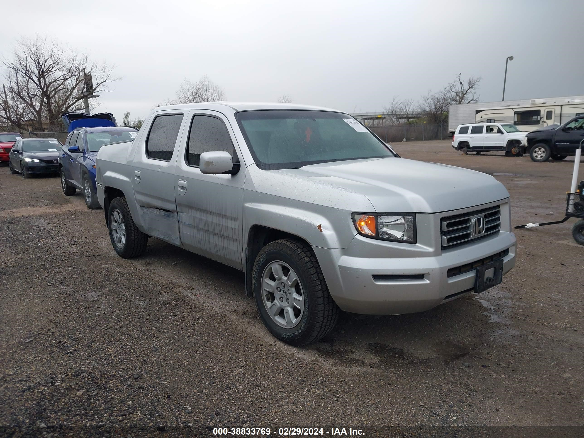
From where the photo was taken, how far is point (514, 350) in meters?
3.62

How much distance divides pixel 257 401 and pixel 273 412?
0.15 metres

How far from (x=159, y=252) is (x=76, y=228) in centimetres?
271

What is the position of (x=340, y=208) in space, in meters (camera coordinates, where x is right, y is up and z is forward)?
(0.32, 0.07, 3.19)

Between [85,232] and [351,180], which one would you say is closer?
[351,180]

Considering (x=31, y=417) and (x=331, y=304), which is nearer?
(x=31, y=417)

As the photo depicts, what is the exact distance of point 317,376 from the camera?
328 centimetres

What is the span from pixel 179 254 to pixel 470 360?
13.4 ft

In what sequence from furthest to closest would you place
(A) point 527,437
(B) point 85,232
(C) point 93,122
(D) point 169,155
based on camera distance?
(C) point 93,122
(B) point 85,232
(D) point 169,155
(A) point 527,437

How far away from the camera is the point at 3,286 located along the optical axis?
17.1 feet

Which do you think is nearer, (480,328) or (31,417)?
(31,417)

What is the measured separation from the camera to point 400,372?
3.32 meters

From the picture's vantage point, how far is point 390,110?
58000 millimetres

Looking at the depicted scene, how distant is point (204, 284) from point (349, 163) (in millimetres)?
2156

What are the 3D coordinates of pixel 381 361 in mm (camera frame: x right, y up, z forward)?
(651, -1031, 3479)

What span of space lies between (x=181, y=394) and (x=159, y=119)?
327 cm

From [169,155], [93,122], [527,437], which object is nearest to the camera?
[527,437]

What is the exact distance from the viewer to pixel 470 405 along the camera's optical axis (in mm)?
2920

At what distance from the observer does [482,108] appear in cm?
3441

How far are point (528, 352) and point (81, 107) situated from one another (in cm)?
4264

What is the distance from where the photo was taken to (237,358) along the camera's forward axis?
11.6 feet

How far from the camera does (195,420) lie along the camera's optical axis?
2.78m

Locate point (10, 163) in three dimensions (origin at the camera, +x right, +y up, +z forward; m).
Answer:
(-11.86, 2.34, 20.19)
